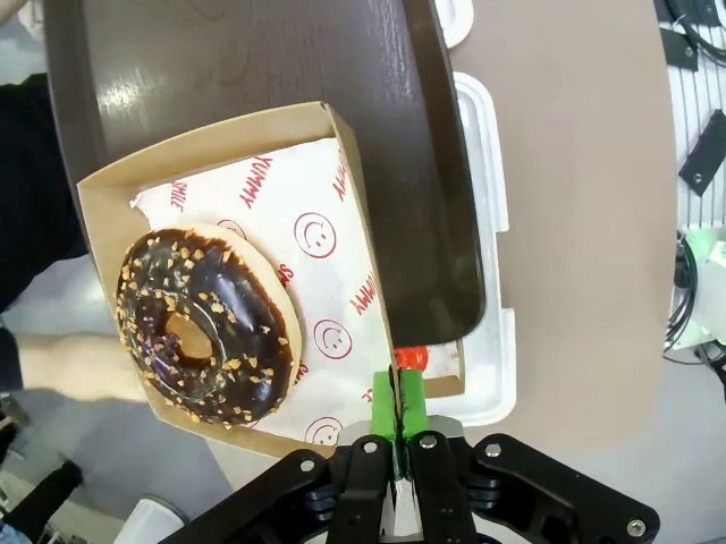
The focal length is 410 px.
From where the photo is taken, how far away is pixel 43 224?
473mm

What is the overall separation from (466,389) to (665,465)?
1.961 metres

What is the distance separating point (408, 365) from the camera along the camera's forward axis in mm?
512

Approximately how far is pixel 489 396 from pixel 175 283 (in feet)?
1.599

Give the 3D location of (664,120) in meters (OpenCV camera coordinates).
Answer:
(0.366, -0.190, 0.375)

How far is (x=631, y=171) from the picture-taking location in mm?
408

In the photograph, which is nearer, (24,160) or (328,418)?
(328,418)

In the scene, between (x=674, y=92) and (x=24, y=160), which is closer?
(x=24, y=160)

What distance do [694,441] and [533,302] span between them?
1.973m

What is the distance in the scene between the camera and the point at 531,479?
0.283ft

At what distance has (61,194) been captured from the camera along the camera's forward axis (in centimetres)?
50.1

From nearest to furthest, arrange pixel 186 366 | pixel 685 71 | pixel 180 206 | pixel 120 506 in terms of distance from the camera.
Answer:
pixel 186 366, pixel 180 206, pixel 685 71, pixel 120 506

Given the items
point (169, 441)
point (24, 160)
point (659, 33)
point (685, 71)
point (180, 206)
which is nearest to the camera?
point (180, 206)

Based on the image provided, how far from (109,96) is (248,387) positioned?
0.882 feet

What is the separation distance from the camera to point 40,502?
83.42 inches

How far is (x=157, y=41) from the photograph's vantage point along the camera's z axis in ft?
0.794

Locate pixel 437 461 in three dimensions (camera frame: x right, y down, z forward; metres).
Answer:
(0.019, 0.046, 0.095)

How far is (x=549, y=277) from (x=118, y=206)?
0.462 m

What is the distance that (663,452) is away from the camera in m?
1.531

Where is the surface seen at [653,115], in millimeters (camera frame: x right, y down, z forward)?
(350, -195, 376)

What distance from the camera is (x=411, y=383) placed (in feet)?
0.454

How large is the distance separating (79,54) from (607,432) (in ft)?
2.738
